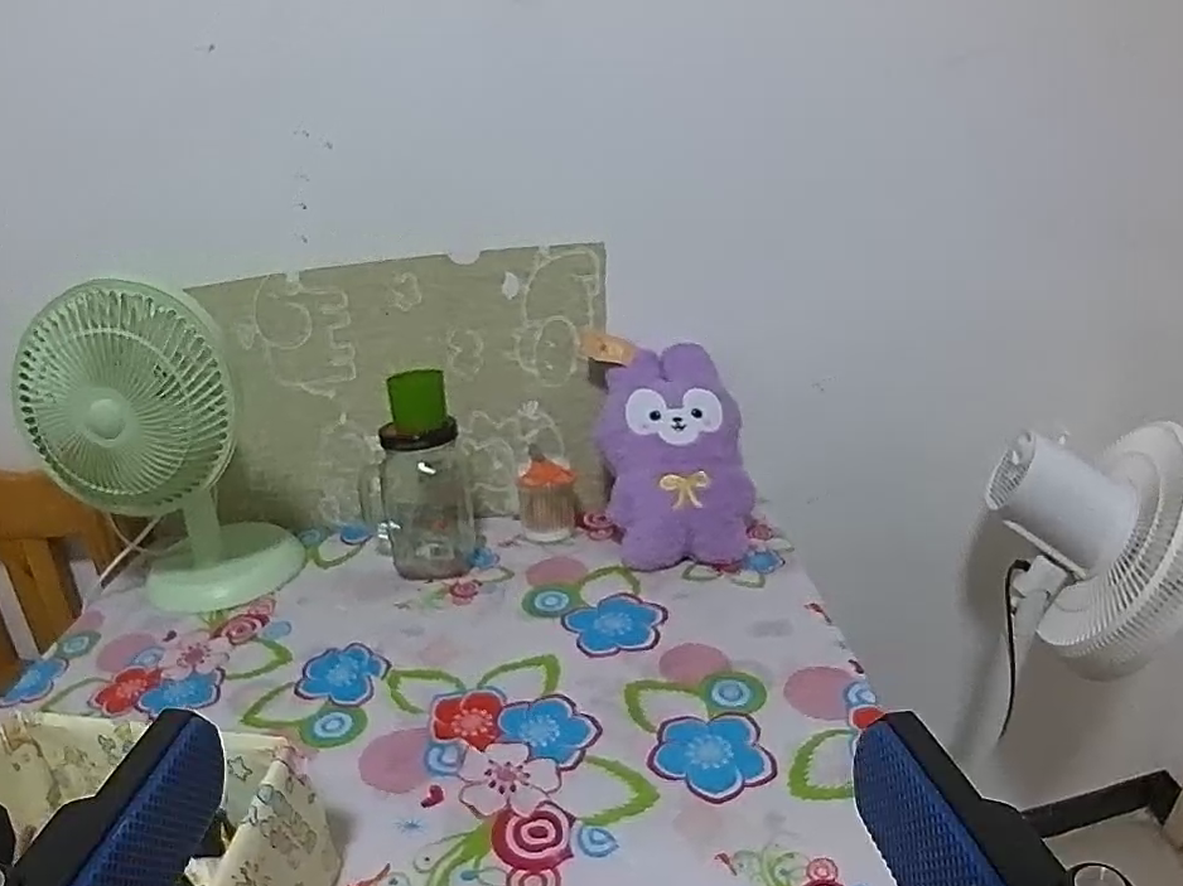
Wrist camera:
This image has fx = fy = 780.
Does the white floor fan sit sideways between the purple plush bunny and the image's right edge?
Yes
If my eyes are on the white floor fan and I'm where the camera is, should I glance right or left to spot the purple plush bunny?
Left
